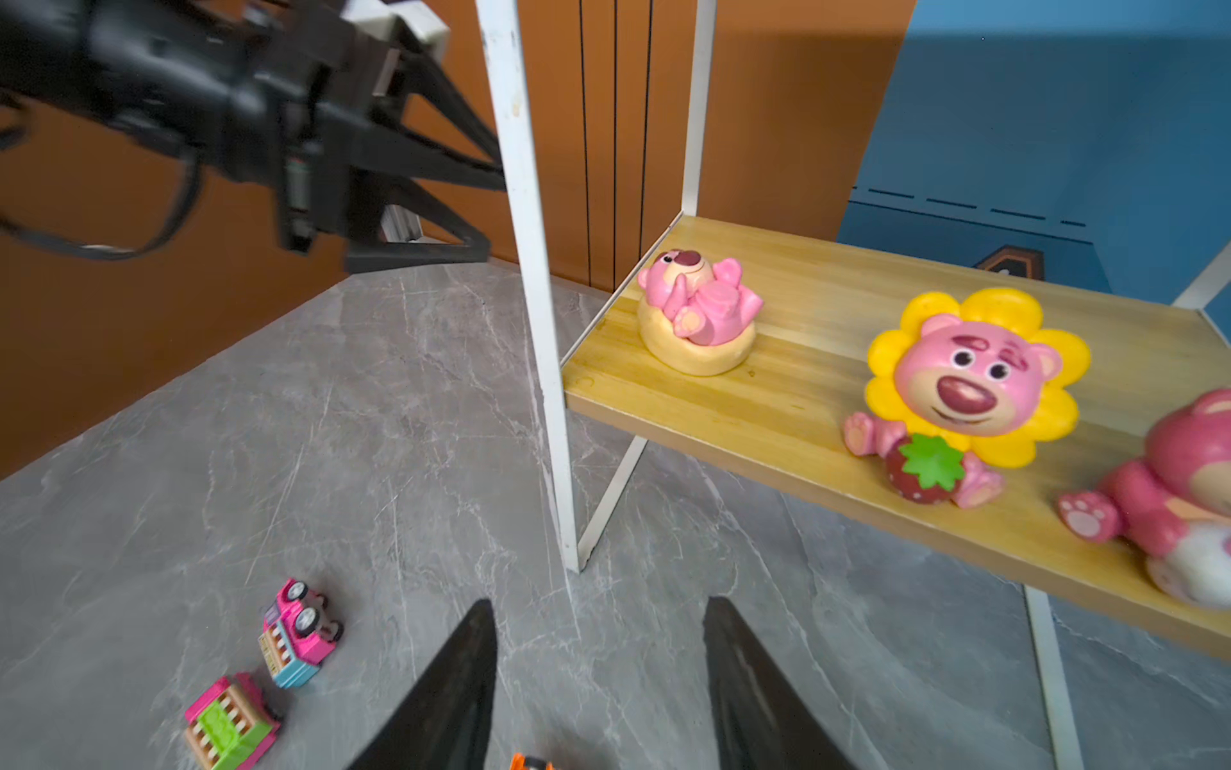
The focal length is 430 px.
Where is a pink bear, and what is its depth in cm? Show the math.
Position in the image: (711, 308)
Endpoints: (669, 319), (739, 263)
Apparent size = √((739 - 669)² + (319 - 263)²) = 90 px
Real size ≈ 4.3 cm
Depth = focal length × real size / apparent size = 430 × 4.3 / 90 = 20.5 cm
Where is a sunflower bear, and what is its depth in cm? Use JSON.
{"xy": [972, 370], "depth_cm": 13.3}
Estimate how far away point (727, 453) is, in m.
0.174
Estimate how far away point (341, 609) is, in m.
0.290
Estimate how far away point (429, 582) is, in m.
0.301
